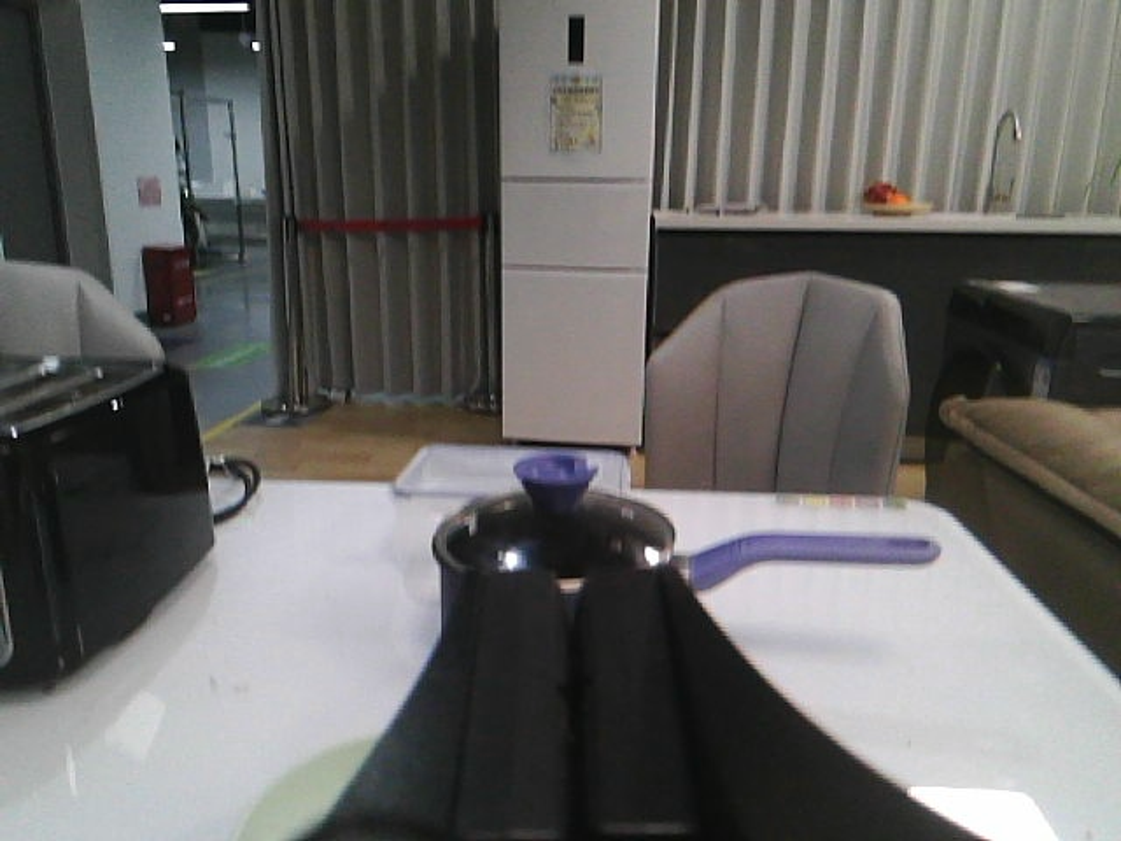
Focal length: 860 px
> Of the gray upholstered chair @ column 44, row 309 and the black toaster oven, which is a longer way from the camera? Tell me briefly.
Farther: the gray upholstered chair
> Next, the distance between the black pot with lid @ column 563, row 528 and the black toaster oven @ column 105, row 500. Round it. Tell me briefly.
Roughly 32 centimetres.
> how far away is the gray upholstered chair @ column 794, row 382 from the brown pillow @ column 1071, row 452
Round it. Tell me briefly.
approx 48 centimetres
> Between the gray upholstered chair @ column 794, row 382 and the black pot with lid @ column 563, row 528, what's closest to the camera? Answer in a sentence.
The black pot with lid sits closer.
